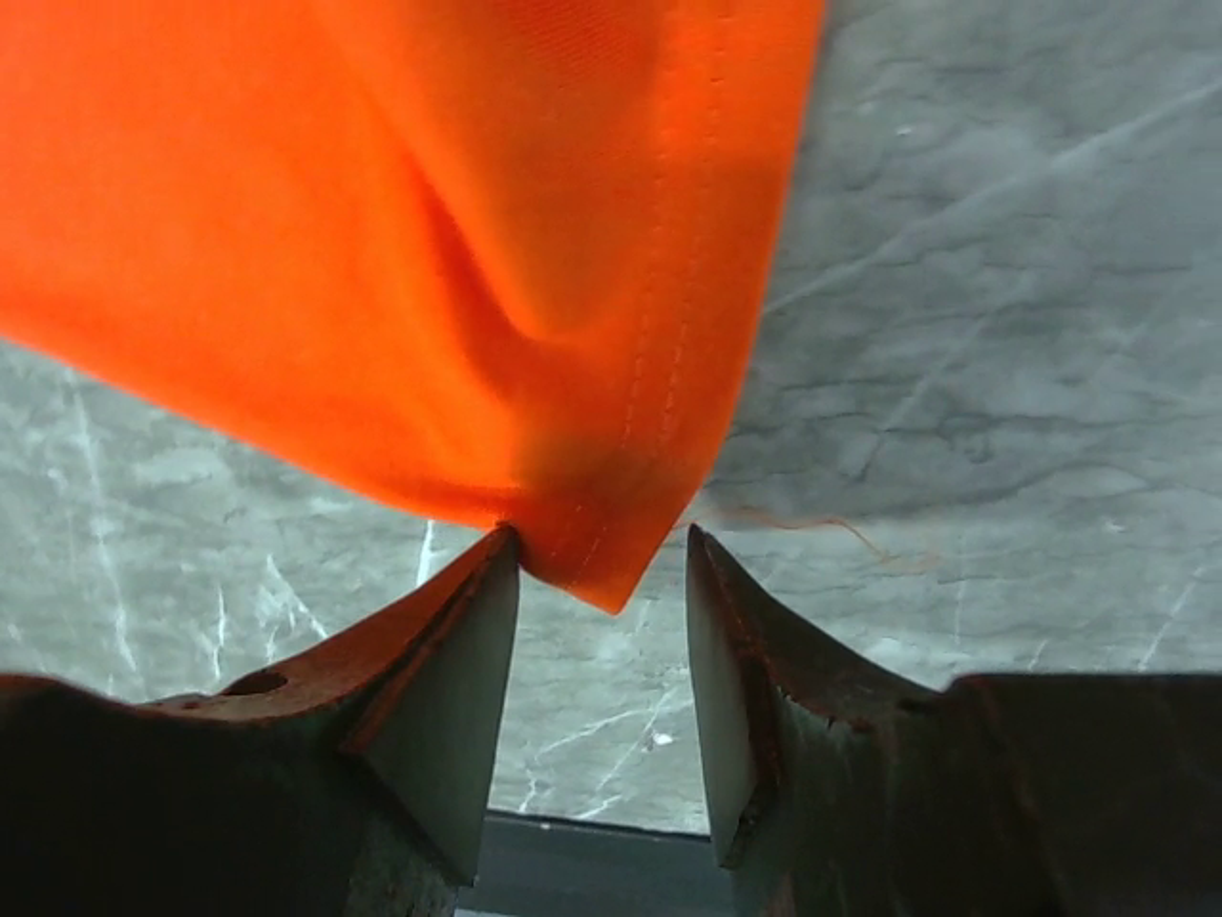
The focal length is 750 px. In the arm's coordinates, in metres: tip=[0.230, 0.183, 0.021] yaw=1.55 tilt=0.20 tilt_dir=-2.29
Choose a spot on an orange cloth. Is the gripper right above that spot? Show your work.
Orange cloth: pixel (440, 249)
Where the gripper would land: (602, 537)
Offset right in the picture ~ -0.024 m
Offset up in the picture ~ 0.060 m
Picture right, in the arm's axes = (cos(yaw), sin(yaw)) = (cos(1.55), sin(1.55)) = (0.021, 1.000)
Picture up, in the arm's axes = (-sin(yaw), cos(yaw)) = (-1.000, 0.021)
Move = offset right * picture right + offset up * picture up = -0.024 * (0.021, 1.000) + 0.060 * (-1.000, 0.021) = (-0.061, -0.023) m
New position = tip + move = (0.230, 0.183) + (-0.061, -0.023) = (0.169, 0.160) m
Length of the move = sqrt((-0.061)**2 + (-0.023)**2) = 0.065 m
Lined up (within 0.02 m)? 0.065 >= 0.02, so no
